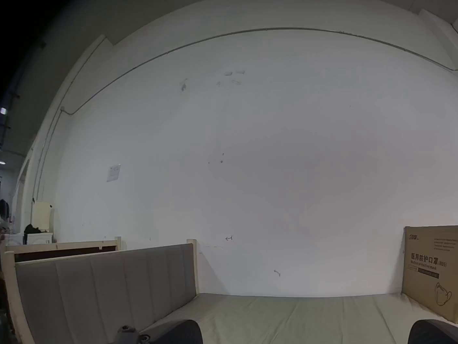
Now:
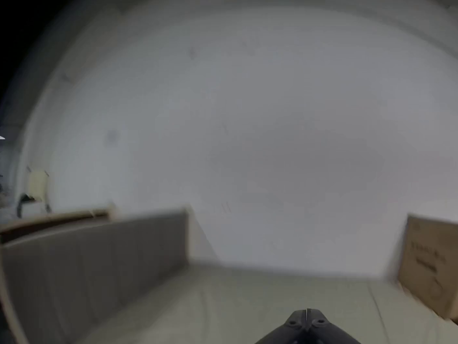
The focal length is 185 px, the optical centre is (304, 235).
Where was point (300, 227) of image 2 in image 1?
[302, 252]
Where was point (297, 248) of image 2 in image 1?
[301, 273]
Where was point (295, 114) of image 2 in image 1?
[286, 147]
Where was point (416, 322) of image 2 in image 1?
hidden
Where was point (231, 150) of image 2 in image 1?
[231, 185]
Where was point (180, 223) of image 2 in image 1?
[187, 253]
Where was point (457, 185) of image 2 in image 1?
[449, 191]
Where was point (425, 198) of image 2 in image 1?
[419, 209]
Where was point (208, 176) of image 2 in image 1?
[211, 211]
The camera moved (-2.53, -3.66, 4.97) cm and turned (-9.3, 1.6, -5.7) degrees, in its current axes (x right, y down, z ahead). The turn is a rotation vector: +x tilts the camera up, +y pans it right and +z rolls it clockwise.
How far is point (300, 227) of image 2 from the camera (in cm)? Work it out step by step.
Match in image 1: (302, 252)
Lens distortion: small
Without the rotation = (302, 252) rotated by (9.3, -1.6, 5.7) degrees = (297, 221)
Shift in y = 221 − 227 = -6 px, too small to triangulate
Depth by eye ≈ 118.1 cm
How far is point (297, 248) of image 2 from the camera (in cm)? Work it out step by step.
Match in image 1: (301, 273)
Lens distortion: small
Without the rotation = (301, 273) rotated by (9.3, -1.6, 5.7) degrees = (294, 242)
Shift in y = 242 − 248 = -6 px, too small to triangulate
Depth by eye ≈ 120.5 cm
